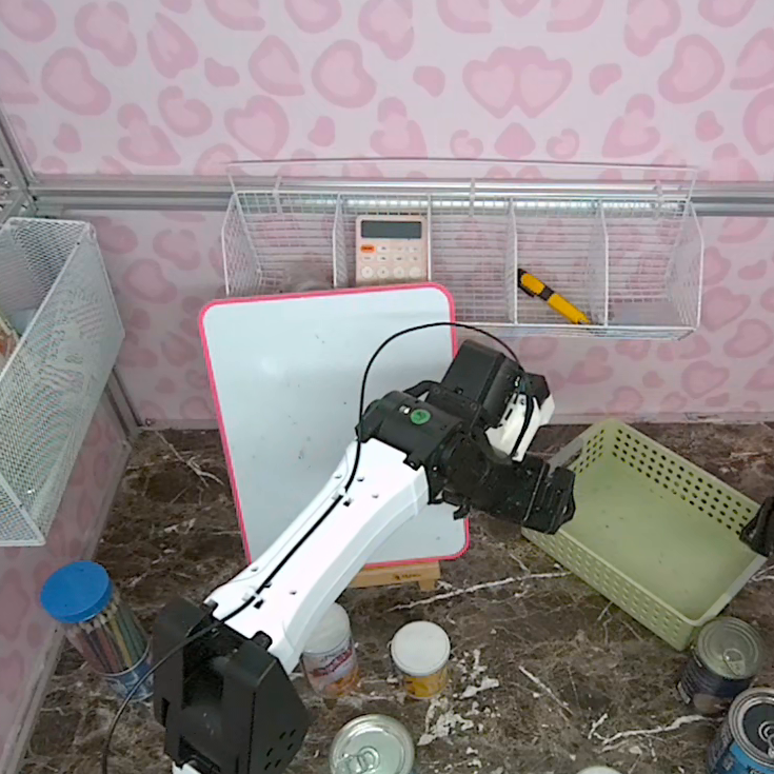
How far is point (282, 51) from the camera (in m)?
0.866
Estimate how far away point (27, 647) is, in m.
1.007
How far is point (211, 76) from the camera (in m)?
0.883
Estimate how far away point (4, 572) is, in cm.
95.7
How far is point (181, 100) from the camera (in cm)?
90.6
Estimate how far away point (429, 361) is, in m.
0.678
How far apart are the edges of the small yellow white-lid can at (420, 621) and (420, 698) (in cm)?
9.1
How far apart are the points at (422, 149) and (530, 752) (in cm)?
72.4
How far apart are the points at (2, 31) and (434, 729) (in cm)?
89.7
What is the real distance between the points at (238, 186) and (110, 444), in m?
0.503
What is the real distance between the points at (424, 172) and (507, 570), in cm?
51.9
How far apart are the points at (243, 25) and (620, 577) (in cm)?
74.6
